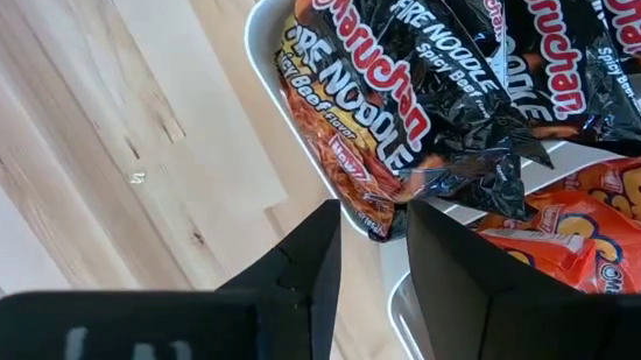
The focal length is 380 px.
> How far sideways, vertically and forward or back is the black packets at 429,92 from the tool tip?
21 mm right, 28 mm up, 42 mm forward.
